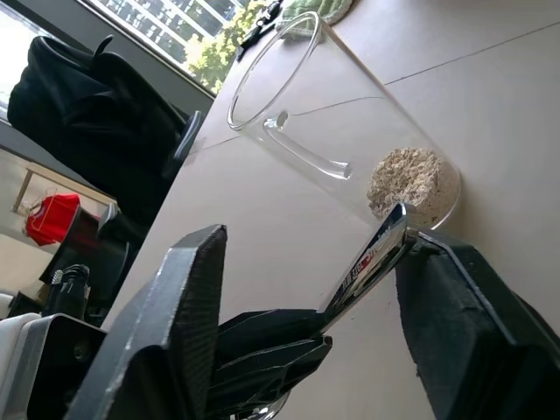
**Question:** Which one is closer up, the spot at column 401, row 66 or the spot at column 522, row 247?
**Answer:** spot at column 522, row 247

**Question:** Find the depth of the spot at column 261, row 336. (Unit: centimetres) Just the number.
**Answer:** 12.5

**Question:** Could you estimate how far the spot at column 286, row 389 is from the camera in centimetres? Just the number.
**Answer:** 12.1

**Question:** I'd like the distance from the camera to the spot at column 187, row 261. (Unit: centimetres) Just the number.
**Answer:** 7.2

